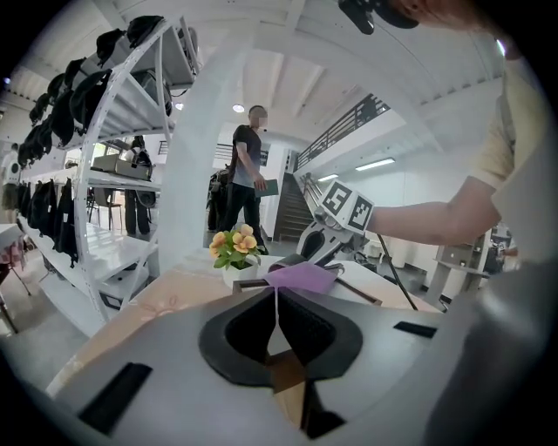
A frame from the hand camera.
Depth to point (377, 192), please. About 293.3 centimetres
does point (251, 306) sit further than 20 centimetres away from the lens Nope
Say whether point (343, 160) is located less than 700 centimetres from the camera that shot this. Yep
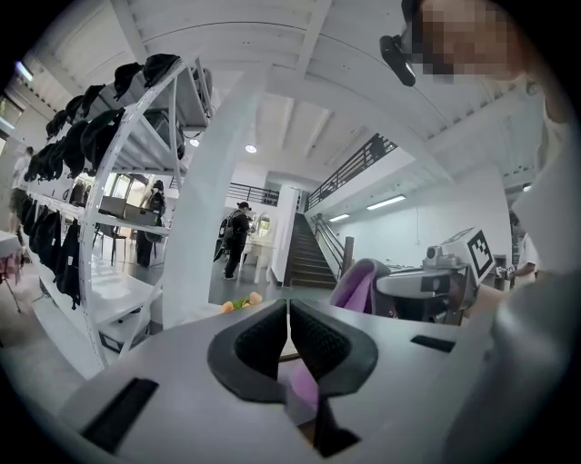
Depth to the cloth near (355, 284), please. About 18.4 centimetres
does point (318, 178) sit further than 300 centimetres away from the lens Yep
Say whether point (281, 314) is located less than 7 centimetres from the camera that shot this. Nope
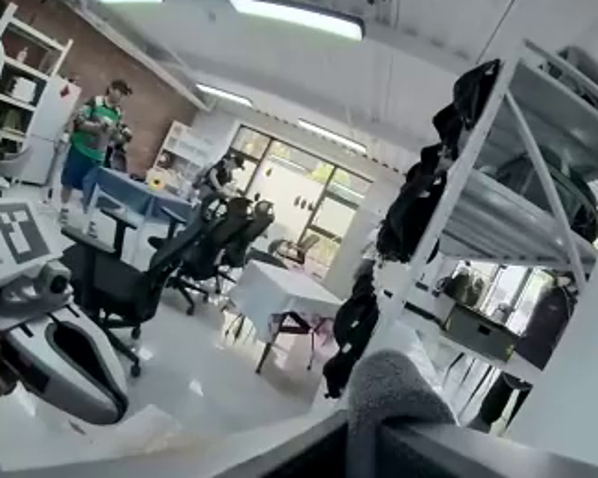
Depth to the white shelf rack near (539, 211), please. About 58.1 centimetres
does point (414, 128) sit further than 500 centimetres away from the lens Nope
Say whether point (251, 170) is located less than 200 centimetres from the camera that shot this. Nope
